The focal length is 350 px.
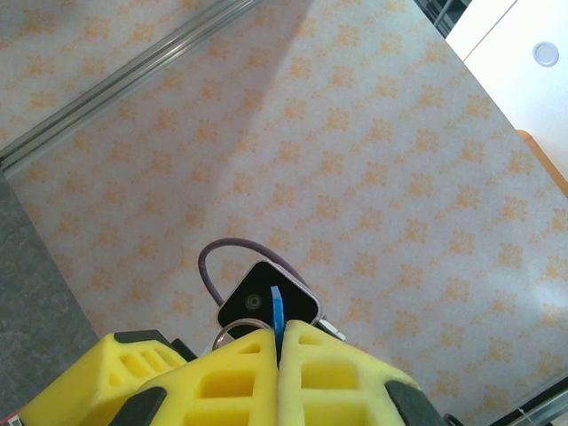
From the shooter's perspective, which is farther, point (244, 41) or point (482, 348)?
point (244, 41)

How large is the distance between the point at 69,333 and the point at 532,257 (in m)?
0.902

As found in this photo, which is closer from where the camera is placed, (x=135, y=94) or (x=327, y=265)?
(x=327, y=265)

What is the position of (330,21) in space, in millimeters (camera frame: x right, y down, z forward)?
(112, -422, 762)

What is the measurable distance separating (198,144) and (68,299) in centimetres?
40.7

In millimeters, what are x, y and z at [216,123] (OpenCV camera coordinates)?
(-138, -198, 766)

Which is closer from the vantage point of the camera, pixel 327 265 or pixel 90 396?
pixel 90 396

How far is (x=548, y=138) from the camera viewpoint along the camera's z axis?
6.423ft

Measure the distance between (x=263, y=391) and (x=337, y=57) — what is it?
798 mm

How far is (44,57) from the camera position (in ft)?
2.057

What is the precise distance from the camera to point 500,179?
27.90 inches

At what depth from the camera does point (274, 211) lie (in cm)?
74.6

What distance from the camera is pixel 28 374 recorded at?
51.0cm

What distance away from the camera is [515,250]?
0.699 m

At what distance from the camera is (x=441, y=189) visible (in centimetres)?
72.0

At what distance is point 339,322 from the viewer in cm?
72.0

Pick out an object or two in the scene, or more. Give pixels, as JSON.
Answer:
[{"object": "metal keyring", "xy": [225, 327]}, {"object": "flat blue key", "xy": [277, 309]}]

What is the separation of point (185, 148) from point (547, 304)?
0.810 metres
